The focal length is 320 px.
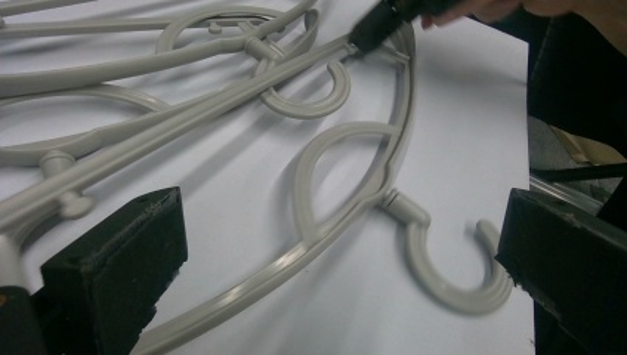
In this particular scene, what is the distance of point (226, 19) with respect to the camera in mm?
274

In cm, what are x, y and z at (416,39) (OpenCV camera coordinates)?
(11.4, -15.4, 35.5)

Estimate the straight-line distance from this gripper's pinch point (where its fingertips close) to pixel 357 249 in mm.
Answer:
73

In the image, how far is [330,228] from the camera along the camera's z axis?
0.181m

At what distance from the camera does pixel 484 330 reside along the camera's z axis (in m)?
0.164

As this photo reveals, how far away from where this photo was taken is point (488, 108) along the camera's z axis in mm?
298

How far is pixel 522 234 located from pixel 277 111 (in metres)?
0.172

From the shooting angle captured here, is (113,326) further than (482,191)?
No

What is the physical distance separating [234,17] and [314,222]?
0.681 ft

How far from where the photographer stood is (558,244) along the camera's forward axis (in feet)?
0.235

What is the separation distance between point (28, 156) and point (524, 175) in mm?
320

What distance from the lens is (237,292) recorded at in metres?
0.148

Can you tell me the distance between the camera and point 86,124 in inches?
7.36

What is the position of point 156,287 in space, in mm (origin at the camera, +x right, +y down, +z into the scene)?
(-36, 25, 74)

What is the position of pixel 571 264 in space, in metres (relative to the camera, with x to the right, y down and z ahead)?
(0.056, 0.019, 0.069)

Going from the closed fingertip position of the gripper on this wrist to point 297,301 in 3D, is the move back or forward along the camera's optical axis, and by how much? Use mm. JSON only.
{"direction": "forward", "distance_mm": 39}

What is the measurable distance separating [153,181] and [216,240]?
0.165 ft

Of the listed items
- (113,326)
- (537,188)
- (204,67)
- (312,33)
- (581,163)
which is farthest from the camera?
(581,163)

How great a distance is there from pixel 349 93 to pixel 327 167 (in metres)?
0.087

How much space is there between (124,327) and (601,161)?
1.887 metres

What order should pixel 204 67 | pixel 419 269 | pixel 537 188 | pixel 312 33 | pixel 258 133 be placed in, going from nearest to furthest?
pixel 419 269, pixel 258 133, pixel 204 67, pixel 312 33, pixel 537 188

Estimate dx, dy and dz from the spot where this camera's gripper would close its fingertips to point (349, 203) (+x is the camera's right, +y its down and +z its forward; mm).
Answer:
(12, 8, 82)

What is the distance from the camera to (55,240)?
0.144m

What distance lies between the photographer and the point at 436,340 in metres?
0.155

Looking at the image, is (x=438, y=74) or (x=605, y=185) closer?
(x=438, y=74)

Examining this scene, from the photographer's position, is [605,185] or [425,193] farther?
[605,185]

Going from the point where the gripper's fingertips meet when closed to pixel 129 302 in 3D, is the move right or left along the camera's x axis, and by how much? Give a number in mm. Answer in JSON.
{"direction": "left", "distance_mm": 47}
